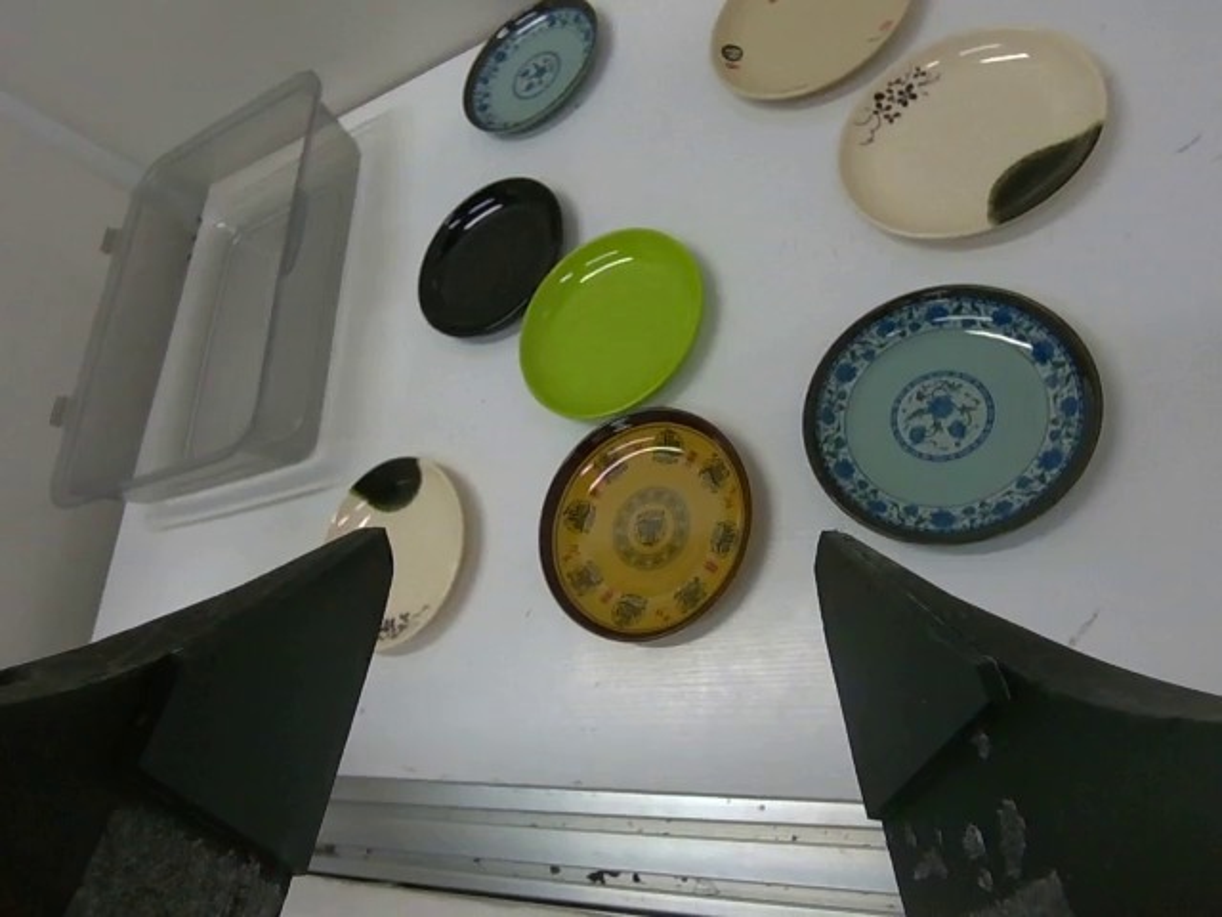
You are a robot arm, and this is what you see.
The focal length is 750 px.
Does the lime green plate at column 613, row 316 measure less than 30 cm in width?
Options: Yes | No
Yes
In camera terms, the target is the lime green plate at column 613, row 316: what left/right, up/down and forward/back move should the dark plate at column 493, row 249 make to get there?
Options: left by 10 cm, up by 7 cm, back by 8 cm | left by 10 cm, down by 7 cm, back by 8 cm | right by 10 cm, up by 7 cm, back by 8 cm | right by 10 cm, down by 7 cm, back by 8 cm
right by 10 cm, down by 7 cm, back by 8 cm
